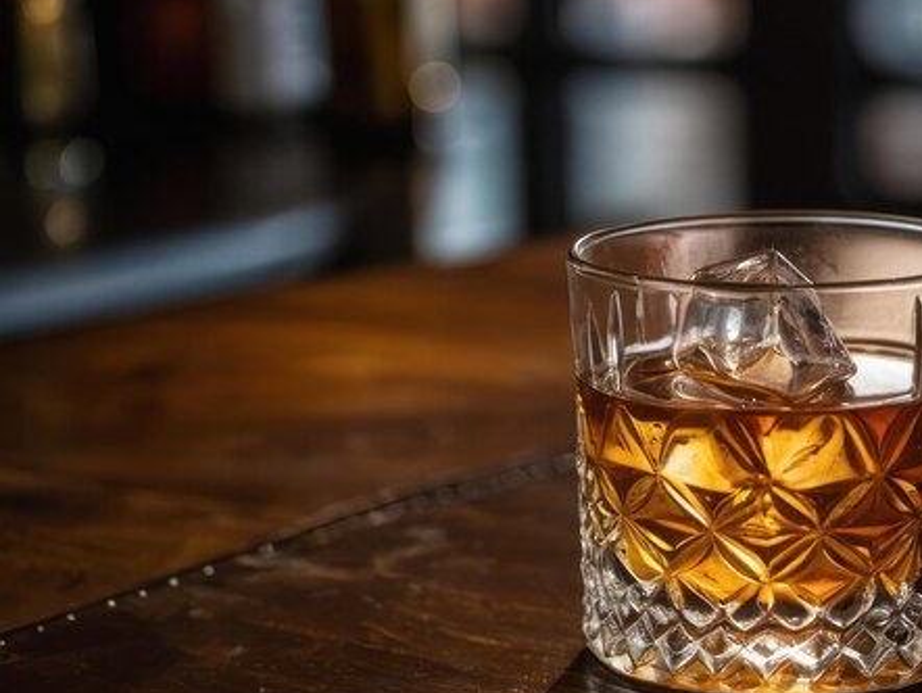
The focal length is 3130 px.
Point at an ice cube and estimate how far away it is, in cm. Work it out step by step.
Location: (758, 335)
Edges: (681, 316), (852, 360)
Apparent size = sqrt((852 - 681)^2 + (360 - 316)^2) = 177 px
Real size ≈ 3.5 cm
Distance from the camera = focal length * real size / apparent size = 3130 * 3.5 / 177 = 61.9 cm
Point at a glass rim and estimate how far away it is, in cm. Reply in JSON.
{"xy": [789, 220], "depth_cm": 68.5}
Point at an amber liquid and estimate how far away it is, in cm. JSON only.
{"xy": [770, 529], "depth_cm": 61.9}
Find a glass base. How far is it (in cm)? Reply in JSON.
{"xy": [772, 646], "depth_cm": 62.1}
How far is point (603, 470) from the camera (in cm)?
64.3
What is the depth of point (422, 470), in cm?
80.3
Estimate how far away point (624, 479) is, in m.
0.637
